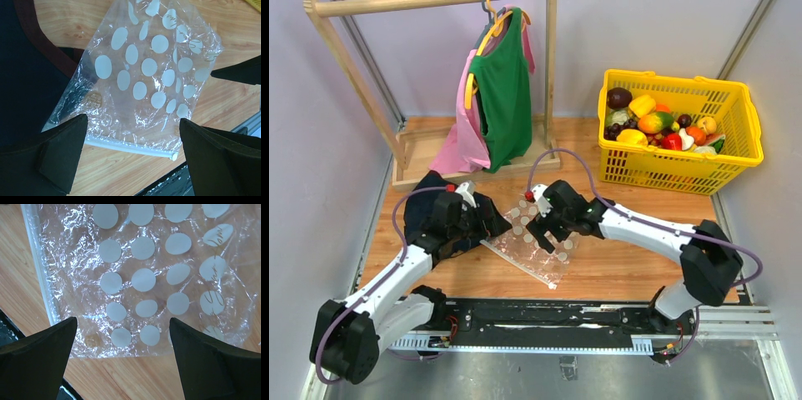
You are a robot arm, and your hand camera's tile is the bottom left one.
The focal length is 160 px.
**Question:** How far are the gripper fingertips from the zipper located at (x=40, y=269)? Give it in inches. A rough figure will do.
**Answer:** 6

